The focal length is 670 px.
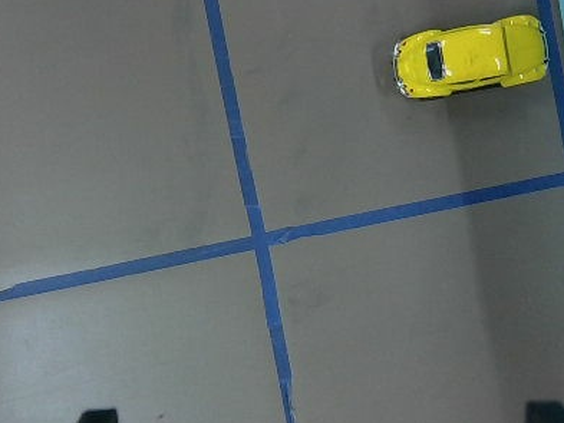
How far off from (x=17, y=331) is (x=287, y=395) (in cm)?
19.6

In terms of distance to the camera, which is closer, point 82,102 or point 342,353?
point 82,102

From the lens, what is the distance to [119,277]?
47.3 centimetres

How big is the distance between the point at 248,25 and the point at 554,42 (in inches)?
8.78

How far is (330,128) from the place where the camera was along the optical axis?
477 mm

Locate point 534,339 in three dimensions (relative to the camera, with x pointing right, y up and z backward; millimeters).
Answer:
(186, -94, -501)

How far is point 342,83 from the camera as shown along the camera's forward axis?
1.558 feet

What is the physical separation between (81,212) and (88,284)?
0.051 m

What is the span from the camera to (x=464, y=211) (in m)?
0.490

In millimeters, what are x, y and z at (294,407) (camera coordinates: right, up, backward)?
(9, -142, -491)

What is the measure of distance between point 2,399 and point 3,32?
257 mm

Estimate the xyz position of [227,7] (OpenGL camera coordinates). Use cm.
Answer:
(-3.8, 14.4, -46.3)

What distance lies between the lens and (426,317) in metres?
0.493

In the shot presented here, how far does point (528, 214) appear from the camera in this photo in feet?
1.620

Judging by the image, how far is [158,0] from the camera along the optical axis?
45.9 centimetres

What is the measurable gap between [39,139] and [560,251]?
38.4cm

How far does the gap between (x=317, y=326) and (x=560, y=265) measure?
185mm

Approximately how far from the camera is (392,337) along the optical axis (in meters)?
0.493

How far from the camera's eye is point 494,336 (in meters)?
0.499

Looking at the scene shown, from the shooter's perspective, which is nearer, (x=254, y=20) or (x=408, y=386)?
(x=254, y=20)
